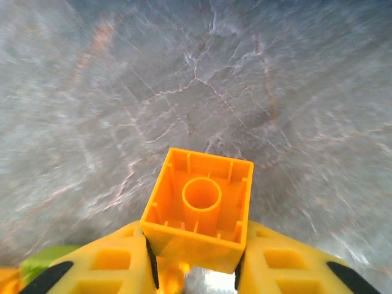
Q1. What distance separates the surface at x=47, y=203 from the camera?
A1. approximately 0.144 meters

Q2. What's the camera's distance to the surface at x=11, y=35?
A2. approximately 0.146 meters

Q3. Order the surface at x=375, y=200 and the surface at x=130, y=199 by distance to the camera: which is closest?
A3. the surface at x=375, y=200

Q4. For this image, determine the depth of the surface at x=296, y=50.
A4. approximately 0.107 meters

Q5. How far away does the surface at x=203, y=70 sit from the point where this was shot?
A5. approximately 0.118 meters

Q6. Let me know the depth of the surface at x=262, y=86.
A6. approximately 0.112 meters

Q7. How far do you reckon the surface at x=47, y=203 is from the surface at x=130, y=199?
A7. approximately 0.057 meters

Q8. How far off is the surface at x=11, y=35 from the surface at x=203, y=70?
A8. approximately 0.125 meters

